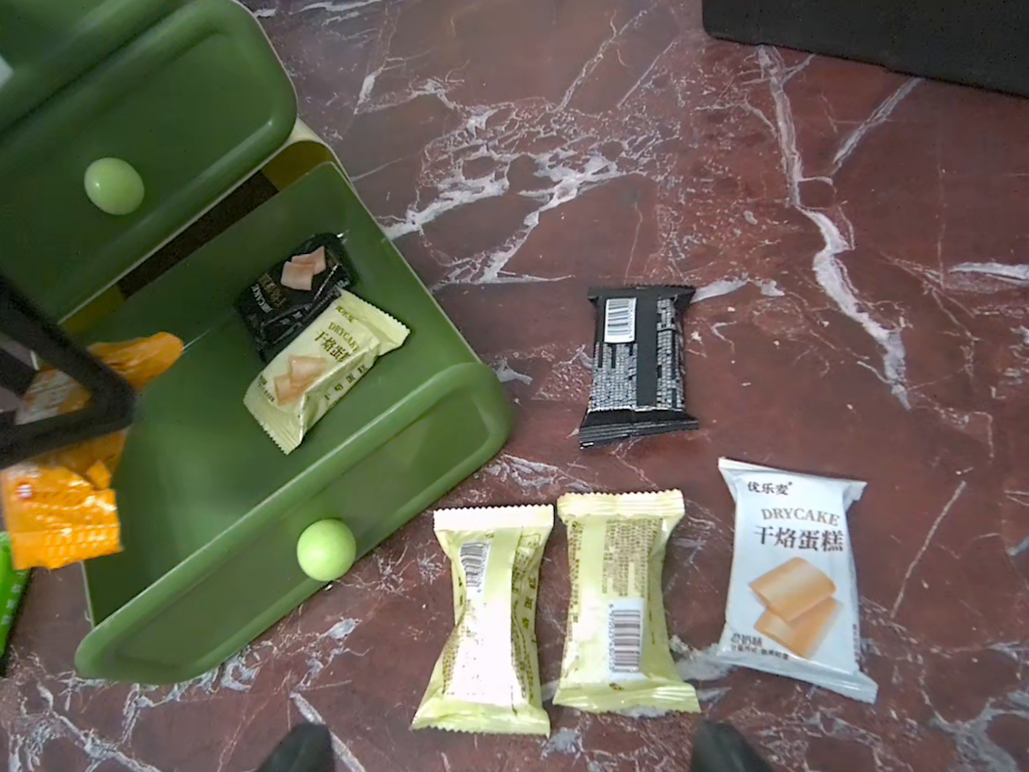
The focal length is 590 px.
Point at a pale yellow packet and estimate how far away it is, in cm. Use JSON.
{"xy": [484, 684], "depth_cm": 22.8}
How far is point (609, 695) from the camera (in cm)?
22.1
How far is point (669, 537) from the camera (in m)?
0.256
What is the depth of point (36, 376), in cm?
22.0
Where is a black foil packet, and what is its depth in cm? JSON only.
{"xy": [637, 402], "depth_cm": 27.3}
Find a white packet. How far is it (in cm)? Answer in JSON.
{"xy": [789, 629], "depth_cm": 21.5}
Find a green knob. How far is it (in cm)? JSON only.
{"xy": [114, 185], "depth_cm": 28.0}
